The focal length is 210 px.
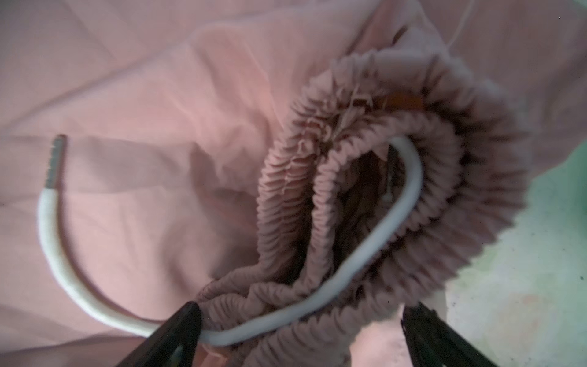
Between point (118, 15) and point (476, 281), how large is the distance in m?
0.24

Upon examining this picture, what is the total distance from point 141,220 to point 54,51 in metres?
0.08

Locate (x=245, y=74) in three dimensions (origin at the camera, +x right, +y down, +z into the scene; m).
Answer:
(-0.024, -0.048, 0.092)

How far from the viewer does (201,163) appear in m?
0.10

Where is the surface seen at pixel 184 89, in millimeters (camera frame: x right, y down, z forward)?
(-51, -42, 92)

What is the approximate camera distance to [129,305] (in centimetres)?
11.0

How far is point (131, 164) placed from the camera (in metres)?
0.10

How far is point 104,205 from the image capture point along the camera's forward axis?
9.8 cm

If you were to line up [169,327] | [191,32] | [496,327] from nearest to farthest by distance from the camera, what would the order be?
1. [169,327]
2. [191,32]
3. [496,327]

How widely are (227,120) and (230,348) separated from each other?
0.315ft

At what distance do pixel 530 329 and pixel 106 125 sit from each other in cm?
28.6

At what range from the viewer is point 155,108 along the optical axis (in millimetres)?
93

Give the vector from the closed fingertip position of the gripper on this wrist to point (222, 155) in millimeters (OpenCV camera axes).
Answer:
(-37, -66, 9)

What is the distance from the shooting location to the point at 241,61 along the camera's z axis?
0.296ft

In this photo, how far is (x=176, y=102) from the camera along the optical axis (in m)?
0.09

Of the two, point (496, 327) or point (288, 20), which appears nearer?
point (288, 20)

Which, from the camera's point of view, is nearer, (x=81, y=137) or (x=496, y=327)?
(x=81, y=137)

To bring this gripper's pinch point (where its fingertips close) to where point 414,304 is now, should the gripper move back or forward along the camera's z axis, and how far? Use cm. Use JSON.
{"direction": "back", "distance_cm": 2.8}

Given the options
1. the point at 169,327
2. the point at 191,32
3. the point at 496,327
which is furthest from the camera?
the point at 496,327

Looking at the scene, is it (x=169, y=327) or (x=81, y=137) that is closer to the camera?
(x=169, y=327)

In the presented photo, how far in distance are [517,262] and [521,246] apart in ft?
0.04

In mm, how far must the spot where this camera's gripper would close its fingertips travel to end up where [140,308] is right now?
86

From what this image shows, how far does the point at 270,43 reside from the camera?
3.43 inches

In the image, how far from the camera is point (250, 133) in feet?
0.33

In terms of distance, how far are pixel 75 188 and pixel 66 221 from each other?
17 mm

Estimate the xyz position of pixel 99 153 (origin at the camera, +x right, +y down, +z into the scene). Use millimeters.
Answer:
(-91, -15, 94)

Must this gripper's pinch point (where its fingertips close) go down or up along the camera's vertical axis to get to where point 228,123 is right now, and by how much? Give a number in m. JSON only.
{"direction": "up", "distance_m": 0.080}
